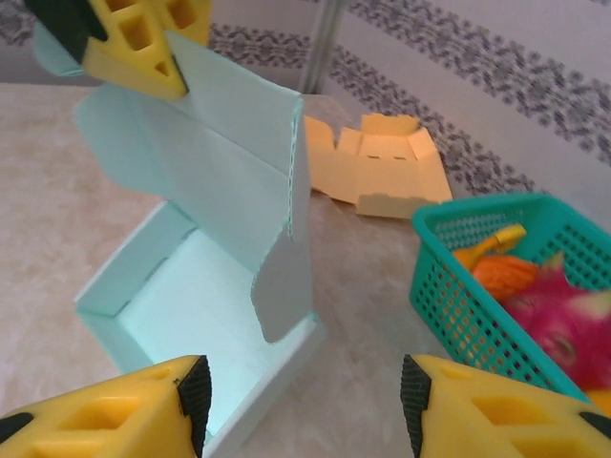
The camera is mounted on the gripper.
- Which side should I shove the green basket at pixel (480, 336) from, right or left, so it slides out of the frame across the more distant side edge?
a) right
b) left
- a
- From the point of view of a person staring straight into this camera, is the green basket at pixel (480, 336) toward their left or right?
a) left
b) right
- a
